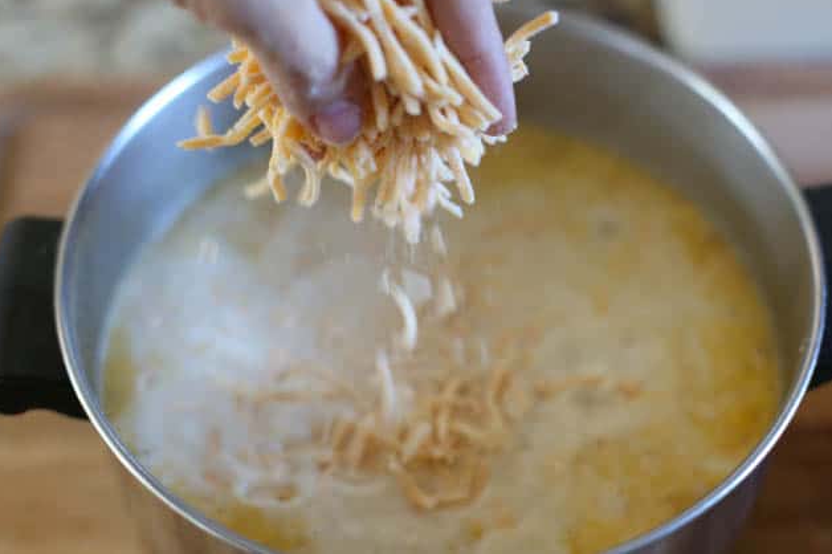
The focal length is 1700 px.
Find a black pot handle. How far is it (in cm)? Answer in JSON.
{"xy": [23, 326], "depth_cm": 56.3}
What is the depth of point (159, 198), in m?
0.679
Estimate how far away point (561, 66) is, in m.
0.692
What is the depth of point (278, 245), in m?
0.682
